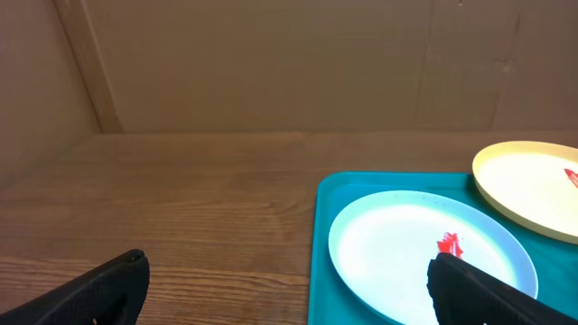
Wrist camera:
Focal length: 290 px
Q: What's the distance from my viewpoint to the point at (221,143), in mm? Format: JSON
A: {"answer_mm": 595}
Q: What's the distance from my viewpoint to the point at (542,173), in mm? Format: JSON
A: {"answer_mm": 393}
Q: What's the distance from my viewpoint to the point at (398,292), in mm? Format: JSON
A: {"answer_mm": 269}
Q: What's the distance from my viewpoint to the point at (60,73), in mm? Format: JSON
A: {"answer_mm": 615}
Q: What's the distance from my viewpoint to the point at (194,78), in mm? Format: JSON
A: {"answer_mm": 609}
